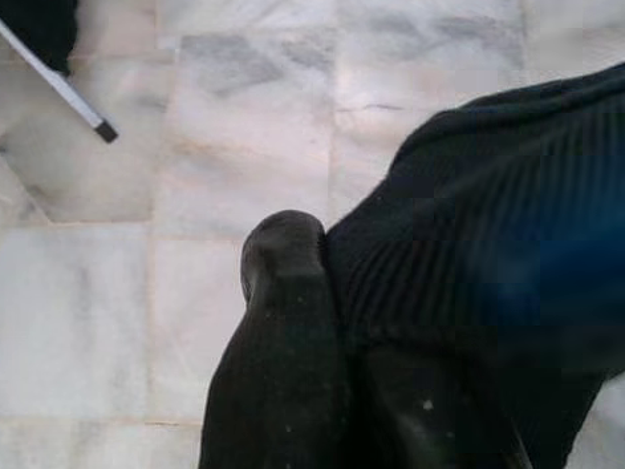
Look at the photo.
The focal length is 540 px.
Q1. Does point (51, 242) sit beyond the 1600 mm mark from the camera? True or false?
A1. False

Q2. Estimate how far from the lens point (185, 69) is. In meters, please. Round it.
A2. Approx. 0.87 m

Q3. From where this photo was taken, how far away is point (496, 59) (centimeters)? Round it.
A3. Approx. 80 cm

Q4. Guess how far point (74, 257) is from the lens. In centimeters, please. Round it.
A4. Approx. 80 cm

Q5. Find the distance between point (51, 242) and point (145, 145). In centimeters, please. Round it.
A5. Approx. 21 cm

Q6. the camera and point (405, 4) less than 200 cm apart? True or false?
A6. True

